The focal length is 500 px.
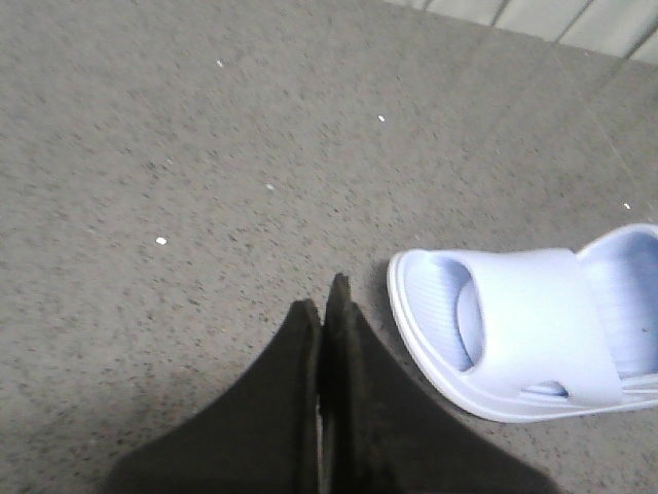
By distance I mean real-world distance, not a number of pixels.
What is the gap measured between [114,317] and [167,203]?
0.08 meters

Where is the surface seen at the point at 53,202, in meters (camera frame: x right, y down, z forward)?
(-0.159, -0.013, 0.293)

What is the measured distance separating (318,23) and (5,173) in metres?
0.31

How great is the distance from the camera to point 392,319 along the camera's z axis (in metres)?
0.32

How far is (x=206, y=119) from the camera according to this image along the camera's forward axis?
0.37 m

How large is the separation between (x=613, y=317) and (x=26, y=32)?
0.44 m

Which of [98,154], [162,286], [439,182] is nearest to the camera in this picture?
[162,286]

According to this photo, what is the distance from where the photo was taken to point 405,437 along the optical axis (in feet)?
0.22

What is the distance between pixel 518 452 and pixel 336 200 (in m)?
0.20

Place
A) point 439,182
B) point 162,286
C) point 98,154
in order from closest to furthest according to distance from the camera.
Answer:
point 162,286
point 98,154
point 439,182

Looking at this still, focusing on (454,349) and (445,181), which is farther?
(445,181)

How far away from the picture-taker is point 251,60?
0.42 m

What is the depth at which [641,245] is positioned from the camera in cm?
32.4

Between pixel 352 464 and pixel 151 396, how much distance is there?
0.21 meters

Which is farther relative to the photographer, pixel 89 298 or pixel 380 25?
pixel 380 25

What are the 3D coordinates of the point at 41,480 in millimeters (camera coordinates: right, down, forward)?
(-124, 110, 217)

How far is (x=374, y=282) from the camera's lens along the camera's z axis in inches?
13.16

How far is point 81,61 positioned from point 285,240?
0.20 meters

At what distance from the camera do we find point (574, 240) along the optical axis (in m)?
0.43

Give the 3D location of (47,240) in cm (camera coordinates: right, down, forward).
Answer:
(-15.5, 0.9, 27.9)

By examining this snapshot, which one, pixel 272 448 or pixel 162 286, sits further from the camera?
pixel 162 286

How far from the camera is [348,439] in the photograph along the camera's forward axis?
0.250 ft

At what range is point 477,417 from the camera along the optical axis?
0.993 feet
